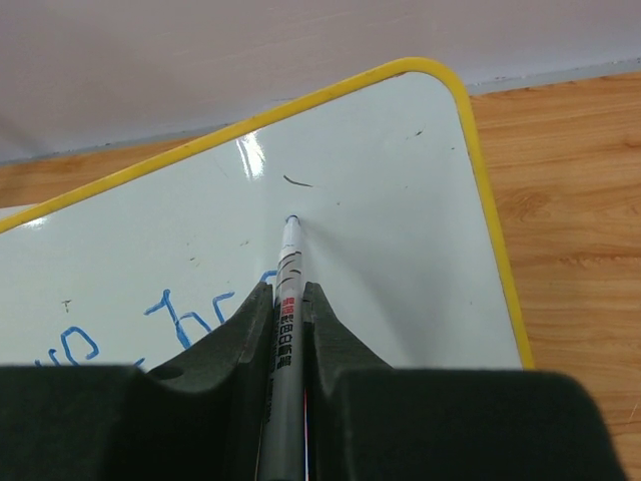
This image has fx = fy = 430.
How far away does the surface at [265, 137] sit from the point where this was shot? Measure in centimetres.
17.5 centimetres
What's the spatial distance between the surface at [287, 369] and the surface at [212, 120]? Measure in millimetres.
531 millimetres
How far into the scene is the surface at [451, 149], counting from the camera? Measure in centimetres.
17.4 centimetres
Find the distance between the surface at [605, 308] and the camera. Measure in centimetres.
33.1 centimetres
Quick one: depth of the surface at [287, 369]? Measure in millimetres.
99 millimetres
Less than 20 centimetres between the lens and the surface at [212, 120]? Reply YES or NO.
NO
